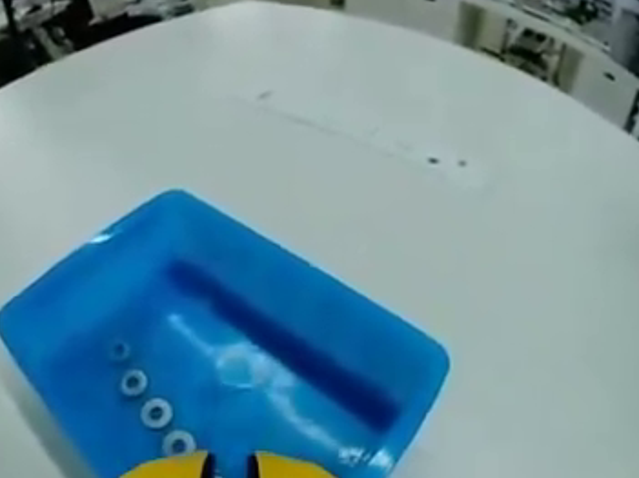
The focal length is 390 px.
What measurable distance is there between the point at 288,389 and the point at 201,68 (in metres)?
0.46

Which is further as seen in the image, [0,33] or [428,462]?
[0,33]

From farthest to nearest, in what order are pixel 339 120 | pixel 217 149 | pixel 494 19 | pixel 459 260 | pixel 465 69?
1. pixel 494 19
2. pixel 465 69
3. pixel 339 120
4. pixel 217 149
5. pixel 459 260

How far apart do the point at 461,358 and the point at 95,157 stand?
1.103 ft

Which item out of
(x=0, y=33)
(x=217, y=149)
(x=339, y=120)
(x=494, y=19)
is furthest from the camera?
(x=494, y=19)

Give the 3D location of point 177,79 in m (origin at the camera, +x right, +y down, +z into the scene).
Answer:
(-0.174, -0.213, 0.448)

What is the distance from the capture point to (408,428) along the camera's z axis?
0.400 ft

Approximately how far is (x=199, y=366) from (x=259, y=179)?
0.16 metres

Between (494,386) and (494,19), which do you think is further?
(494,19)

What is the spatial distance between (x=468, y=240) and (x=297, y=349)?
0.16m

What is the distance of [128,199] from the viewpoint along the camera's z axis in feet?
0.88

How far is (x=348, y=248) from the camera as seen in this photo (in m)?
0.25

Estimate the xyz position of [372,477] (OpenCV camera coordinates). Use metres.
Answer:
(0.021, 0.076, 0.109)

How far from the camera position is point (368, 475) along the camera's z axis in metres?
0.11

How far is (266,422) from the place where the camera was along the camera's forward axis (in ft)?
0.54

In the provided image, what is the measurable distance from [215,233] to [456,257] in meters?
0.17

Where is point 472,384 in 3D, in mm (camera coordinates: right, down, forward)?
(89, 77, 192)

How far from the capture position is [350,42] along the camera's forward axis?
2.023ft

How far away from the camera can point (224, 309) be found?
20.4cm

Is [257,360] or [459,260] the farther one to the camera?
[459,260]

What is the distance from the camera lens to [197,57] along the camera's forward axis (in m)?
0.51

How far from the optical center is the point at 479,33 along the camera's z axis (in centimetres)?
255.9

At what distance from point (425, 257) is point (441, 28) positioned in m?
2.36
